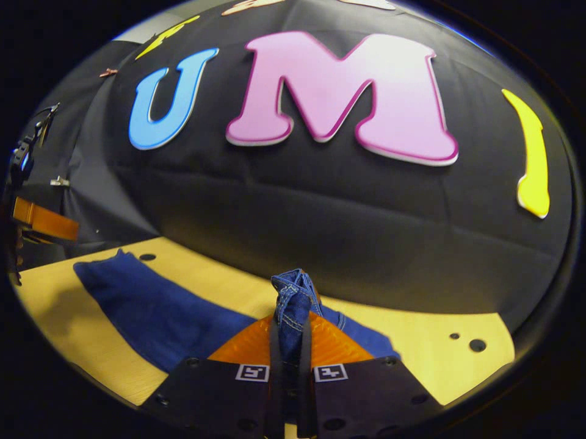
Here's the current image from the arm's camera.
The distance from the camera to the point at x=415, y=106 is 0.21m.
The table at x=428, y=347 sits 0.21m from the camera.
Seen from the camera, the point at x=273, y=211 lies at a depth of 0.35m.
When the point at x=143, y=242 and the point at x=293, y=172 are compared by camera distance, the farther is the point at x=143, y=242.
From where the picture was taken, the point at x=190, y=102 is about 0.31m away.
The point at x=426, y=192 sits 0.24m from the camera.
Along the camera's viewing axis, the point at x=382, y=119 is 0.23m out.
The segment joining the table at x=428, y=347 and the point at x=426, y=192 has a length of 0.31m.
